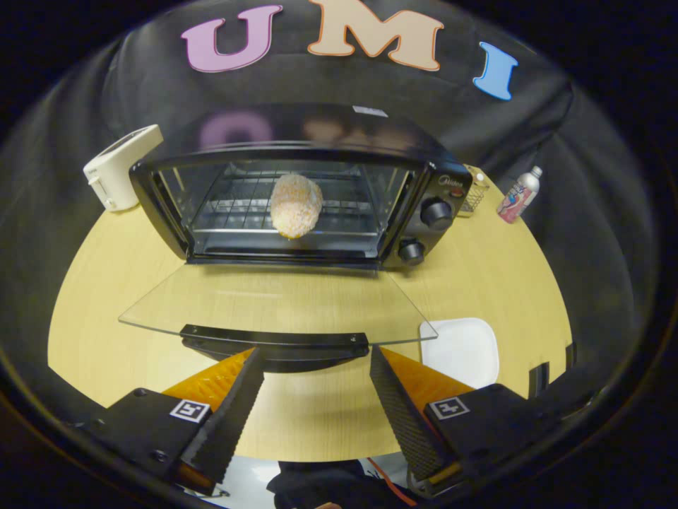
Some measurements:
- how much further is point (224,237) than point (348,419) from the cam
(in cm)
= 9.3
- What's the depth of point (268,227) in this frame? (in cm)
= 31.5
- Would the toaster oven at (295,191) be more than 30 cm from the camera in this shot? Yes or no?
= No.
